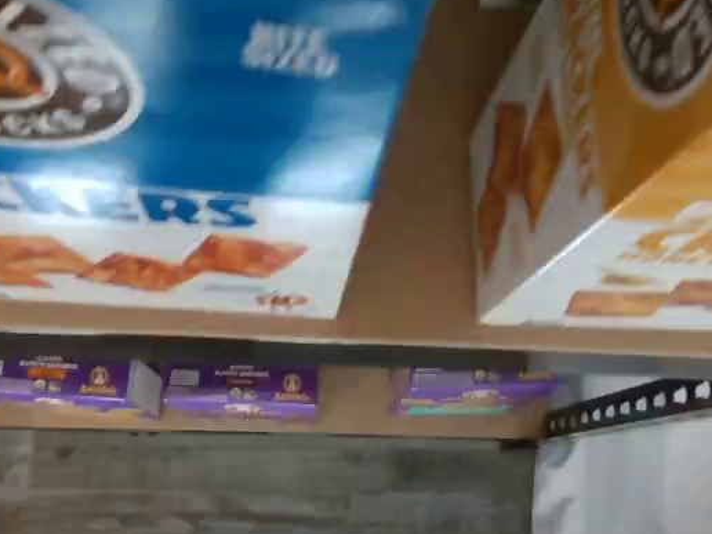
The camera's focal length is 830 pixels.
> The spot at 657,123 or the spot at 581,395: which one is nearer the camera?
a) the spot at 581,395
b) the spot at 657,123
b)
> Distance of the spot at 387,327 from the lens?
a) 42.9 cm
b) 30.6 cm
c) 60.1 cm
b)
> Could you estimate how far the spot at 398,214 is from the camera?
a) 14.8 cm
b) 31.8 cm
b)
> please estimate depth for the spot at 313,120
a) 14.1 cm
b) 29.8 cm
a)
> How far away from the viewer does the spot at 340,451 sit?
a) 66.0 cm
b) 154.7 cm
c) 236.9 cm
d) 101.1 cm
d)
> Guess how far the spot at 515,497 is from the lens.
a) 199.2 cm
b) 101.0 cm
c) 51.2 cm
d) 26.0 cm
b)
